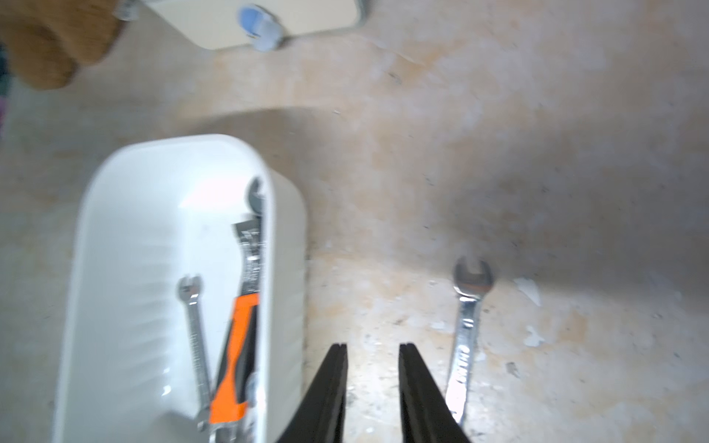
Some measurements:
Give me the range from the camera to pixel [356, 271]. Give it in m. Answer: It's about 0.191 m away.
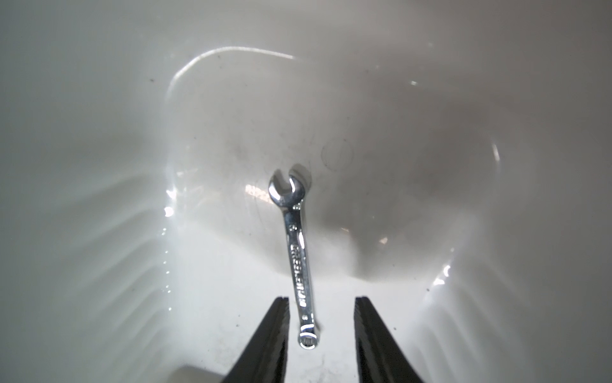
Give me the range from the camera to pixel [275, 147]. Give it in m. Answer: It's about 0.079 m away.
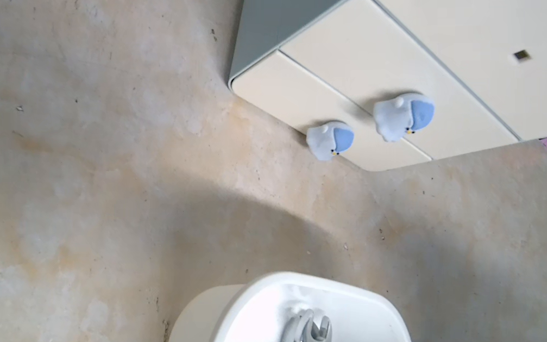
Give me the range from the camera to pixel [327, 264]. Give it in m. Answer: It's about 0.306 m away.
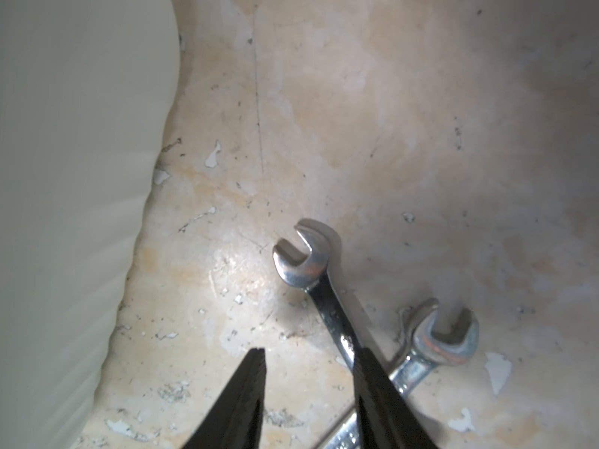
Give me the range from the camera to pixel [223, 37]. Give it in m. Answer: It's about 0.087 m away.
